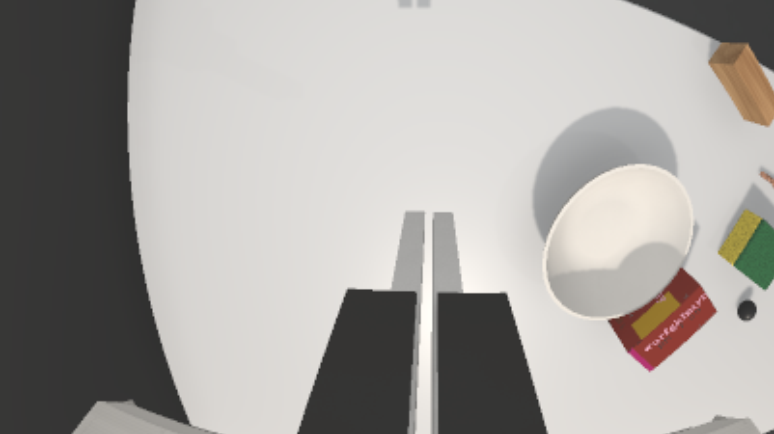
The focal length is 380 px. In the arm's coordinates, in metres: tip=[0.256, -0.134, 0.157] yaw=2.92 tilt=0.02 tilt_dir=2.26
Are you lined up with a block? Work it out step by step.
Block: at (746, 81)
Spot straight below the gripper: (427, 155)
Offset right in the image: about 0.253 m
Offset up in the image: about 0.081 m
Image right, in the arm's axes = (cos(yaw), sin(yaw)) = (cos(2.92), sin(2.92)) = (-0.976, 0.220)
Image up, in the arm's axes = (-sin(yaw), cos(yaw)) = (-0.220, -0.976)
Move = offset right * image right + offset up * image up = 0.253 * (-0.976, 0.220) + 0.081 * (-0.220, -0.976) = (-0.265, -0.023) m
New position = tip + move = (0.256, -0.134) + (-0.265, -0.023) = (-0.009, -0.157) m
Length of the move = sqrt((-0.265)^2 + (-0.023)^2) = 0.266 m
Lined up (within 0.02 m)? 0.266 >= 0.02, so no
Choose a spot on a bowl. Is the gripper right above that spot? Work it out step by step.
Bowl: at (618, 242)
Spot straight below the gripper: (427, 155)
Offset right in the image: about 0.166 m
Offset up in the image: about -0.070 m
Image right, in the arm's axes = (cos(yaw), sin(yaw)) = (cos(2.92), sin(2.92)) = (-0.976, 0.220)
Image up, in the arm's axes = (-sin(yaw), cos(yaw)) = (-0.220, -0.976)
Move = offset right * image right + offset up * image up = 0.166 * (-0.976, 0.220) + (-0.070) * (-0.220, -0.976) = (-0.147, 0.105) m
New position = tip + move = (0.256, -0.134) + (-0.147, 0.105) = (0.109, -0.029) m
Length of the move = sqrt((-0.147)^2 + 0.105^2) = 0.181 m
Lined up (within 0.02 m)? 0.181 >= 0.02, so no
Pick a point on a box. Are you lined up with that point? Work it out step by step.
Box: at (664, 321)
Spot straight below the gripper: (427, 155)
Offset right in the image: about 0.194 m
Offset up in the image: about -0.114 m
Image right, in the arm's axes = (cos(yaw), sin(yaw)) = (cos(2.92), sin(2.92)) = (-0.976, 0.220)
Image up, in the arm's axes = (-sin(yaw), cos(yaw)) = (-0.220, -0.976)
Move = offset right * image right + offset up * image up = 0.194 * (-0.976, 0.220) + (-0.114) * (-0.220, -0.976) = (-0.164, 0.154) m
New position = tip + move = (0.256, -0.134) + (-0.164, 0.154) = (0.092, 0.020) m
Length of the move = sqrt((-0.164)^2 + 0.154^2) = 0.225 m
Lined up (within 0.02 m)? 0.225 >= 0.02, so no
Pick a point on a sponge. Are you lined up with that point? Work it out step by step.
Sponge: at (755, 249)
Spot straight below the gripper: (427, 155)
Offset right in the image: about 0.324 m
Offset up in the image: about -0.074 m
Image right, in the arm's axes = (cos(yaw), sin(yaw)) = (cos(2.92), sin(2.92)) = (-0.976, 0.220)
Image up, in the arm's axes = (-sin(yaw), cos(yaw)) = (-0.220, -0.976)
Move = offset right * image right + offset up * image up = 0.324 * (-0.976, 0.220) + (-0.074) * (-0.220, -0.976) = (-0.300, 0.144) m
New position = tip + move = (0.256, -0.134) + (-0.300, 0.144) = (-0.044, 0.010) m
Length of the move = sqrt((-0.300)^2 + 0.144^2) = 0.333 m
Lined up (within 0.02 m)? 0.333 >= 0.02, so no
